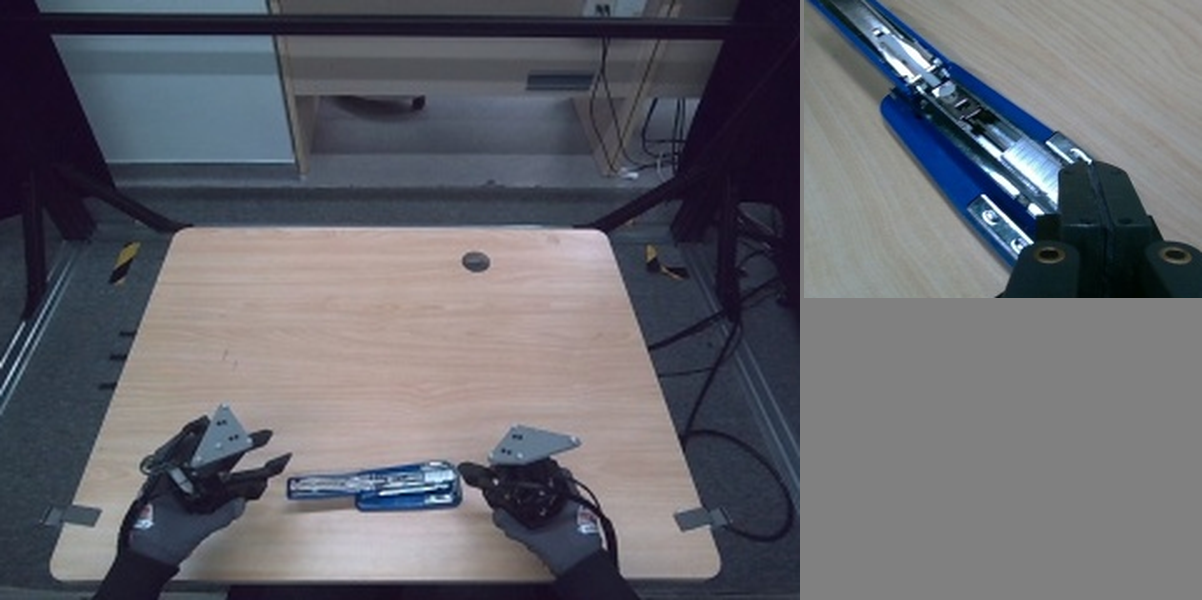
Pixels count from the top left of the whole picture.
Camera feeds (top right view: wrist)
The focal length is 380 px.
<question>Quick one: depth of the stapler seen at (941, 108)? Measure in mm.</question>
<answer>about 171 mm</answer>
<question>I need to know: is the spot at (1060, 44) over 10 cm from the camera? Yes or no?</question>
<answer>yes</answer>
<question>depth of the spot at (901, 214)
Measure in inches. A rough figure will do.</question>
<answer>about 7 in</answer>
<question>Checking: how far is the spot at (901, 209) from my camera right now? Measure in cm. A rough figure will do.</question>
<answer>about 18 cm</answer>
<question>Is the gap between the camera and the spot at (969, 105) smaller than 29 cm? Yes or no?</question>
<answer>yes</answer>
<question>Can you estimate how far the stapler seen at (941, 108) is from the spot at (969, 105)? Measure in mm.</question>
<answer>about 12 mm</answer>
